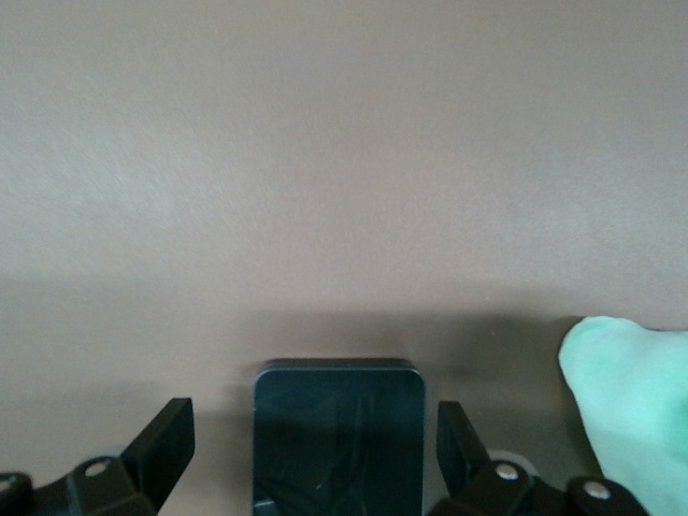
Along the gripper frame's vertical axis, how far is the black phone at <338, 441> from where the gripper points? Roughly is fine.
Down by 2 centimetres
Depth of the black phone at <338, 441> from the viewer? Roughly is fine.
17 centimetres
